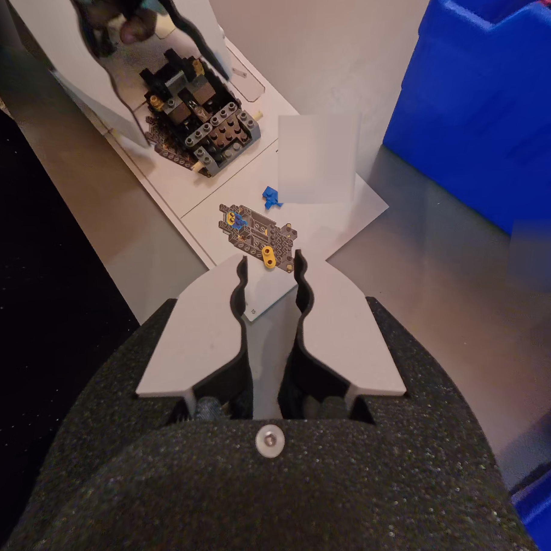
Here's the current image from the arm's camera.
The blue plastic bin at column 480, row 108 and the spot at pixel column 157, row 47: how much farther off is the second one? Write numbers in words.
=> Nine centimetres.
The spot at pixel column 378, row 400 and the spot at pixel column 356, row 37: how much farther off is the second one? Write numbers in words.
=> Thirteen centimetres.
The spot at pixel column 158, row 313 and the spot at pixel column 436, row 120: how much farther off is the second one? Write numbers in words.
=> Four centimetres.
